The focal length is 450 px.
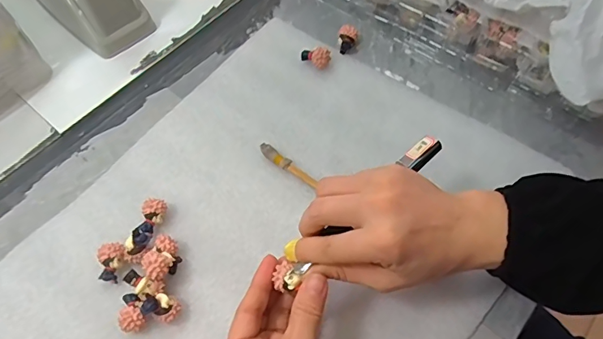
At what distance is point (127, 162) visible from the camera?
1.362 ft

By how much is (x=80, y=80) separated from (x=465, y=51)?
0.40 m

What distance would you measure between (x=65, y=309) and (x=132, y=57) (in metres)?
0.27

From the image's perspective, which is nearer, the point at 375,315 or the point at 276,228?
the point at 375,315

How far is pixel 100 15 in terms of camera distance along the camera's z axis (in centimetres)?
46.0

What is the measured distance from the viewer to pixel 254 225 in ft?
1.24

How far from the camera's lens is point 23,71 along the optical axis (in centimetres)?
45.1

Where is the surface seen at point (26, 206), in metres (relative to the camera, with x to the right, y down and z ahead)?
(-0.246, 0.033, 0.398)

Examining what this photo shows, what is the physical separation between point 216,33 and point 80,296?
309 millimetres

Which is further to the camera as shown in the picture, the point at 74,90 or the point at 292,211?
the point at 74,90

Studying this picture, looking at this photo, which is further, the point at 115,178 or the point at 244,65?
the point at 244,65

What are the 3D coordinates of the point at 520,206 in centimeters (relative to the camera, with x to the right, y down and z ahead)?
(14.2, 2.4, 28.9)

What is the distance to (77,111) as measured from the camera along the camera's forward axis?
452mm

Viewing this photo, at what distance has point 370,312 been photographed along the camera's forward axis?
0.34 meters

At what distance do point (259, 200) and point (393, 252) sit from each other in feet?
0.54

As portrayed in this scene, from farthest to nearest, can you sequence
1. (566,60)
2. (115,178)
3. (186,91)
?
(186,91), (115,178), (566,60)

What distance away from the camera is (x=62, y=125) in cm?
44.3

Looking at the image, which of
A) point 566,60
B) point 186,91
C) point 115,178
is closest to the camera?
point 566,60

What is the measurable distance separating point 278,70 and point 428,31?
0.16 meters

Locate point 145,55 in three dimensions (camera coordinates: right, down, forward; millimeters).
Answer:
(-171, -125, 488)

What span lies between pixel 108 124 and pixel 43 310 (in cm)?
18.3

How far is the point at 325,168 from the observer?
0.41m

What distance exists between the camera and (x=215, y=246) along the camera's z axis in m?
0.37
